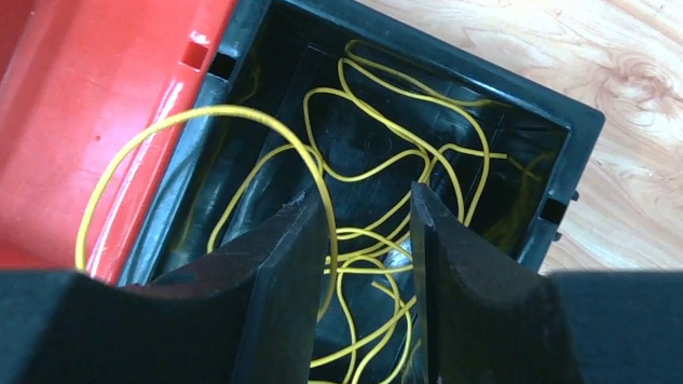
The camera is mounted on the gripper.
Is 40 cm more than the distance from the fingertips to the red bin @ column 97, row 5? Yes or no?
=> Yes
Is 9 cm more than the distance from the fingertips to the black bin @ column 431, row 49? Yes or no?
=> Yes
